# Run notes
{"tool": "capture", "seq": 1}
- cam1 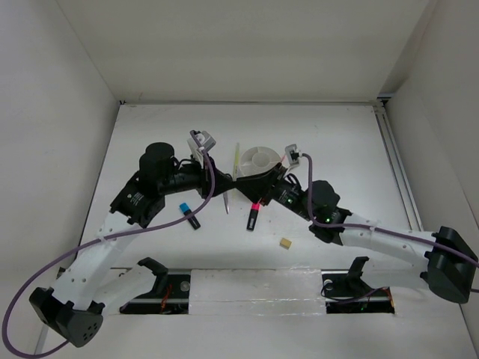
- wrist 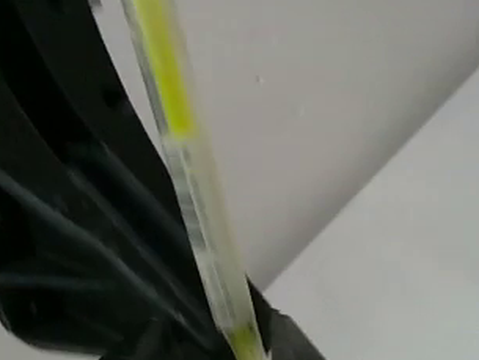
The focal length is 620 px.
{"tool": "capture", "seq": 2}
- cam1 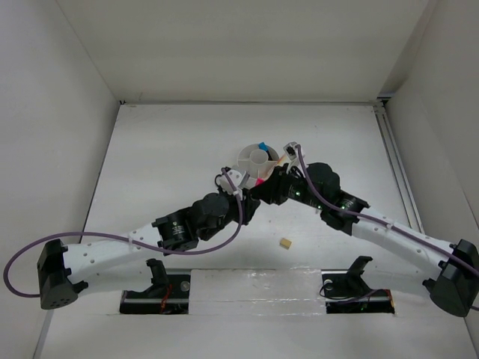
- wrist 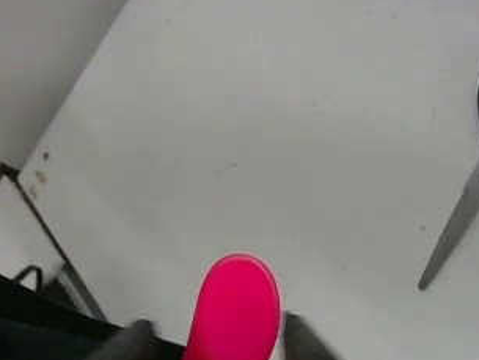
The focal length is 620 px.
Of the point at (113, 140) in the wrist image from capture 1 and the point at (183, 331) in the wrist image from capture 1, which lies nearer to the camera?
point at (183, 331) in the wrist image from capture 1

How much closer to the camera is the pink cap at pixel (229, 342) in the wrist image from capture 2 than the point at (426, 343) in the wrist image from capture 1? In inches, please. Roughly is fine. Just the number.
15

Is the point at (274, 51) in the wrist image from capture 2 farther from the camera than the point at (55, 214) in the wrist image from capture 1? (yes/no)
Yes.

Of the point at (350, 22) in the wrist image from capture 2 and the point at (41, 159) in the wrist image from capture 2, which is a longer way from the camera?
point at (41, 159) in the wrist image from capture 2

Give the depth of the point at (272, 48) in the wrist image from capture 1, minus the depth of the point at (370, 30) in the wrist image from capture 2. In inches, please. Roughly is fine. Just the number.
10

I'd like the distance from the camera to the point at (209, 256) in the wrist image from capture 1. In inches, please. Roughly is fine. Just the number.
6

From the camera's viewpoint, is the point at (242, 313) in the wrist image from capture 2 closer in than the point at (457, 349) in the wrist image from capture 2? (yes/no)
Yes.

